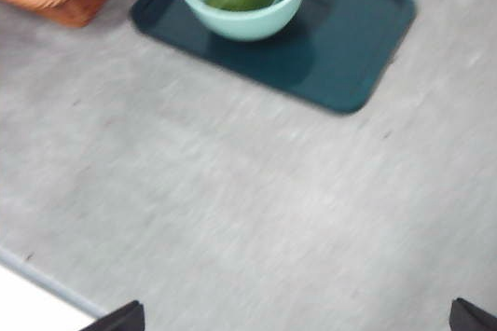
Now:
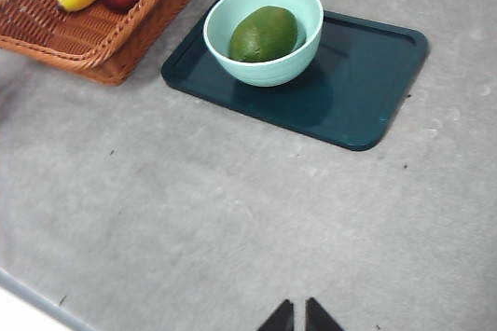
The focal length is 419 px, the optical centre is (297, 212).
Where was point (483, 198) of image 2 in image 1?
[462, 169]
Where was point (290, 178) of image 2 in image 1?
[270, 140]
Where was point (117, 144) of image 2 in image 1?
[82, 93]
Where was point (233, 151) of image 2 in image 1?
[210, 108]
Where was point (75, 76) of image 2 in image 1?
[32, 15]
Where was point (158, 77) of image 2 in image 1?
[127, 22]
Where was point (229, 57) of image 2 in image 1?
[207, 2]
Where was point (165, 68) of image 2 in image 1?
[134, 12]
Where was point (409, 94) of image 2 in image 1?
[394, 59]
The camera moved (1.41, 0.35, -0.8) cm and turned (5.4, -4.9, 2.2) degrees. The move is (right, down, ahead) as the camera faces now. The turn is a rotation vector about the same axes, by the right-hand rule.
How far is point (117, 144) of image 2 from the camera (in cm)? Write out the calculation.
Same point in image 1: (82, 93)
Lens distortion: small
Without the rotation = (82, 93) rotated by (-5.4, 4.9, -2.2) degrees = (126, 146)
Disparity in x = 126 - 117 = 9 px, too small to triangulate
Depth by eye ≈ 44.6 cm
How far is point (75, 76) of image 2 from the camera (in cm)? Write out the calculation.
Same point in image 1: (32, 15)
Lens distortion: small
Without the rotation = (32, 15) rotated by (-5.4, 4.9, -2.2) degrees = (82, 78)
Disparity in x = 82 - 75 = 7 px, too small to triangulate
Depth by eye ≈ 50.2 cm
